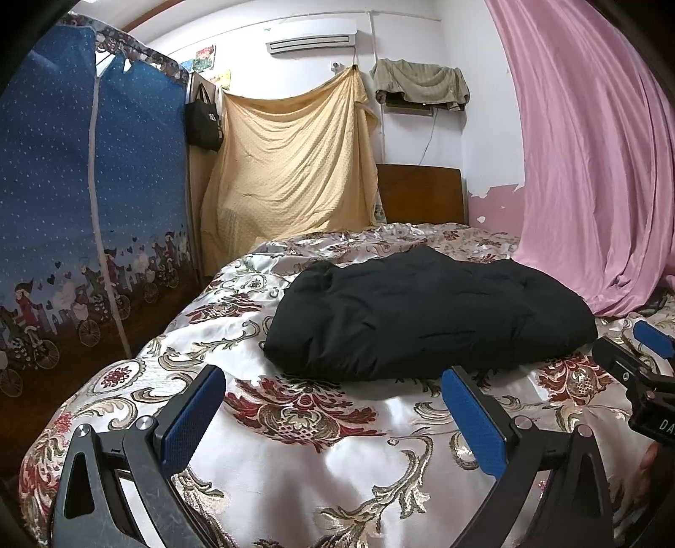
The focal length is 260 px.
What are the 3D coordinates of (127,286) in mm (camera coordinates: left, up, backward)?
(775, 26, -750)

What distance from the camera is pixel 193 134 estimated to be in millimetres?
1148

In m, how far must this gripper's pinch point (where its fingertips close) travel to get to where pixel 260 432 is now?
0.117

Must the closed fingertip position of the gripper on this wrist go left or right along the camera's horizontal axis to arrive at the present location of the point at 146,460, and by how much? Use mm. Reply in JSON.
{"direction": "left", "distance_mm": 51}

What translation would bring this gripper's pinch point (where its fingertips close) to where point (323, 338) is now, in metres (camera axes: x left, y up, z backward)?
(0.012, -0.017, -0.168)

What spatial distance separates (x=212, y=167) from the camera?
4.810ft

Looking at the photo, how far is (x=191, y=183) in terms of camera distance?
4.406 ft

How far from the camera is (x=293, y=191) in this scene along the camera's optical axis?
1521mm

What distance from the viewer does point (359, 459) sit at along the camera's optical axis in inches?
5.67

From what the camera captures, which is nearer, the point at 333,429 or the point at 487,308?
the point at 333,429

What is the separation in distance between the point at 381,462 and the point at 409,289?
237mm

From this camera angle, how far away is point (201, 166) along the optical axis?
1.386 m

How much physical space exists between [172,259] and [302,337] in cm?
106.3

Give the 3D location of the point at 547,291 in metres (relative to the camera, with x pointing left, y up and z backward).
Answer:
(-0.374, 0.003, -0.342)

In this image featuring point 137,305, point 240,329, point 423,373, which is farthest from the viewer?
point 137,305

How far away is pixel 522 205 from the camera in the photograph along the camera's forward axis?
1176 millimetres

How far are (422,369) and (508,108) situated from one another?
5.827ft

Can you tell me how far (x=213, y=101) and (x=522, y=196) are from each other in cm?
213.7

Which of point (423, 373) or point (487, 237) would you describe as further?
point (487, 237)

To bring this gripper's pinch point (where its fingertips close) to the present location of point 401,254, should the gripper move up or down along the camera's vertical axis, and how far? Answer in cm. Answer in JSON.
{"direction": "up", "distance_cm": 10.5}

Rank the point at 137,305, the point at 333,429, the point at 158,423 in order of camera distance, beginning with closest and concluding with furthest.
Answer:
the point at 158,423 → the point at 333,429 → the point at 137,305

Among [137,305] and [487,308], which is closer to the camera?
[487,308]

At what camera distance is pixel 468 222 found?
194.6 centimetres

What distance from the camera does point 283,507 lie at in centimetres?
10.0

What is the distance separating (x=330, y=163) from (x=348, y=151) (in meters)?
0.182

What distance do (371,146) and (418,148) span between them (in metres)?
0.418

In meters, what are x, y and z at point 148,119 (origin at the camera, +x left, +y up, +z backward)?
(0.843, 0.793, -0.749)
